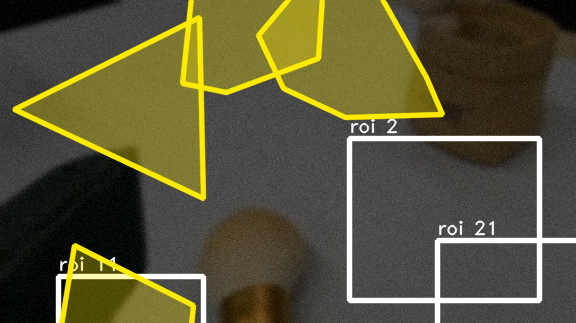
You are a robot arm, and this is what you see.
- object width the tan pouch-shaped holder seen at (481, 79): 76 millimetres
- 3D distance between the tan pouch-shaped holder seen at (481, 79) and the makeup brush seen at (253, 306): 164 millimetres
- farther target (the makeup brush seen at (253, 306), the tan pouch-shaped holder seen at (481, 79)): the tan pouch-shaped holder
